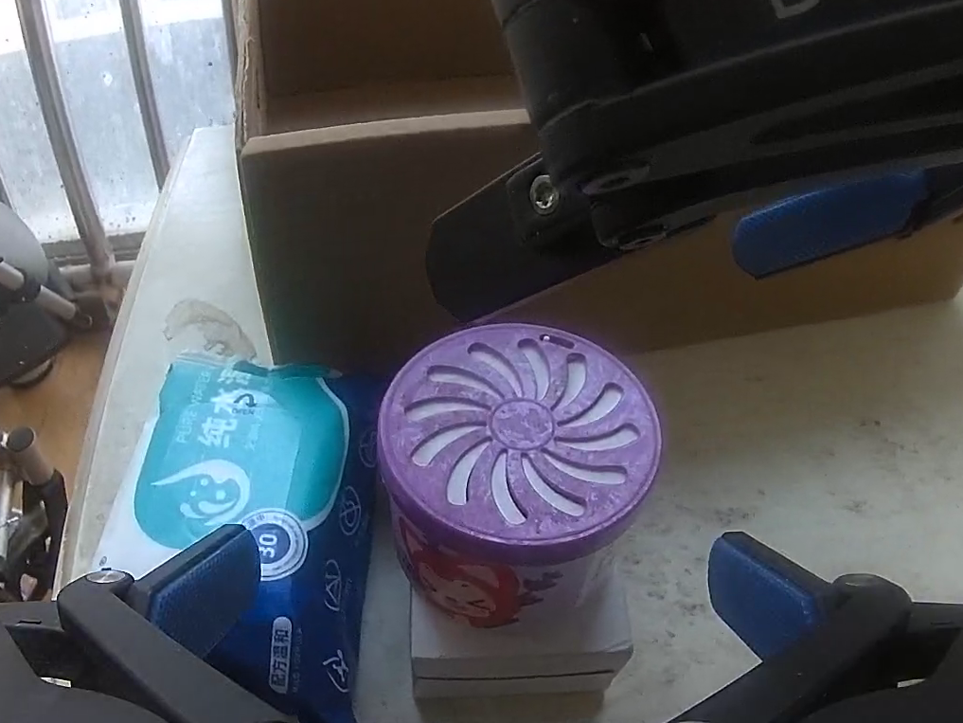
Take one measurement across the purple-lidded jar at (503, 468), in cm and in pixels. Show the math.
Physical span ~ 5.2 cm
Opposite edges: (382, 404), (622, 532)
Span in the image = sqrt((622 - 382)**2 + (532 - 404)**2) = 272 px
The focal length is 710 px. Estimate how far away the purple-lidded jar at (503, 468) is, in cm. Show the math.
Distance from the camera = focal length * physical span / span in the image = 710 * 5.2 / 272 = 13.6 cm
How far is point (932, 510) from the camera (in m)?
0.237
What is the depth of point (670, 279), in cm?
24.9
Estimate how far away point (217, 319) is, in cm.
29.4
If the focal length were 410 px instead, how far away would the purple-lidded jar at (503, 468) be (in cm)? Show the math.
Distance from the camera = focal length * physical span / span in the image = 410 * 5.2 / 272 = 7.8 cm
